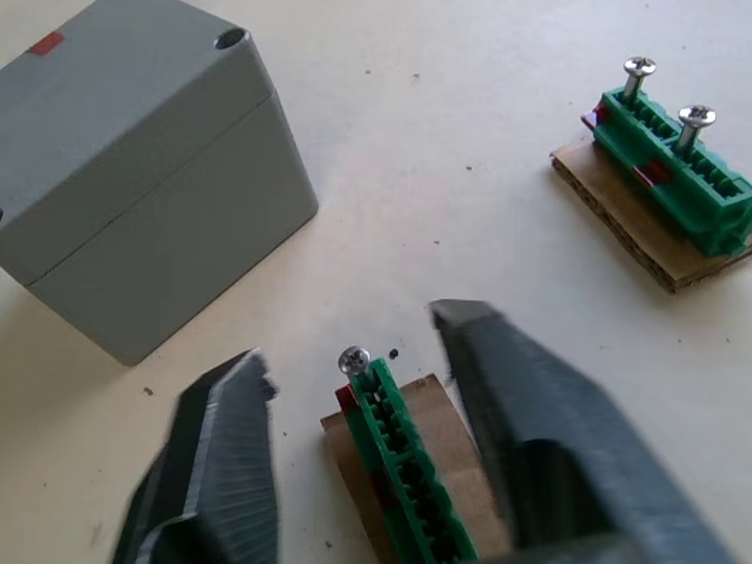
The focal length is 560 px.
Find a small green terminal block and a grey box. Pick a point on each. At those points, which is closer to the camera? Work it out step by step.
Small green terminal block: at (431, 540), depth ~ 9.5 cm
Grey box: at (123, 166), depth ~ 12.4 cm
Comparison: 9.5 < 12.4
Closer to the camera: small green terminal block
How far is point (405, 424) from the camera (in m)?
0.100
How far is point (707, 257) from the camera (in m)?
0.123
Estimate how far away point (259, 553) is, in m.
0.075
